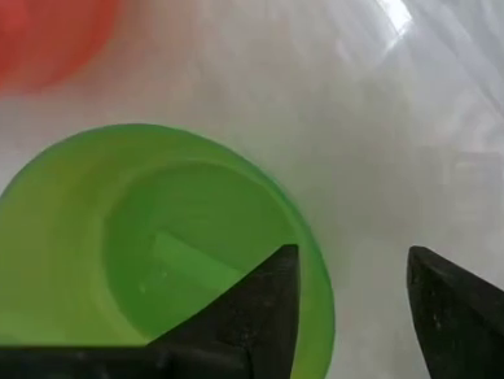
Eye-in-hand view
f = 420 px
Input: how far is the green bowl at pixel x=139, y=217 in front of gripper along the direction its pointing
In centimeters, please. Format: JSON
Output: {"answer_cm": 6.4}
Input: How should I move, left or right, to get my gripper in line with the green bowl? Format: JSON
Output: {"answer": "left"}
